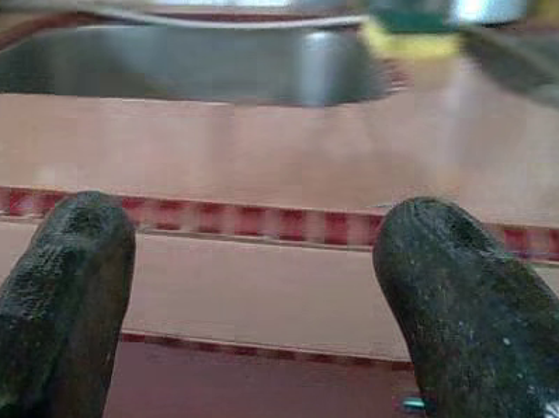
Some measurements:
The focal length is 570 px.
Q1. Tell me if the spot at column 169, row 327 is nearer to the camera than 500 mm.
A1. yes

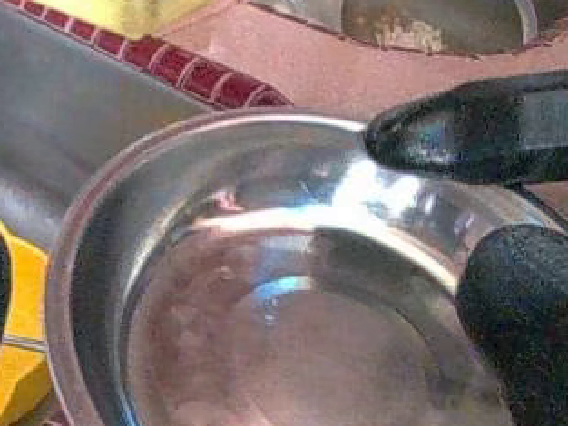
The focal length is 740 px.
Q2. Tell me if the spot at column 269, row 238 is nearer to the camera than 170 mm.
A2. no

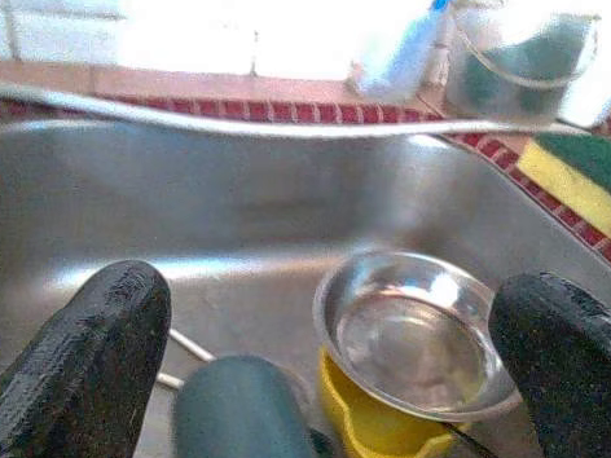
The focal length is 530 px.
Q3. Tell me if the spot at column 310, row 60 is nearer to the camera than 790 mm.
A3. yes

